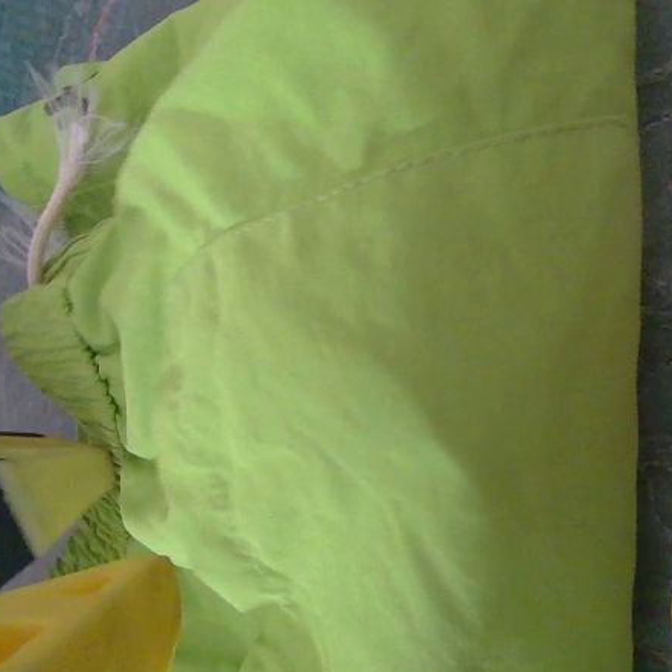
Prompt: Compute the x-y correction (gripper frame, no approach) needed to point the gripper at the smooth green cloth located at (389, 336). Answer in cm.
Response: Aligning the claw with the smooth green cloth located at (389, 336) in the gripper frame takes 0.7 centimetres left and 3.1 centimetres up.

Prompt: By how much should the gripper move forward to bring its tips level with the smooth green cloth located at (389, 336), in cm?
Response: The fingertips would draw even with the smooth green cloth located at (389, 336) after a forward move of 2.7 centimetres.

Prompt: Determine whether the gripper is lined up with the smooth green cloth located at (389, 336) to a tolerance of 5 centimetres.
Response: Yes.

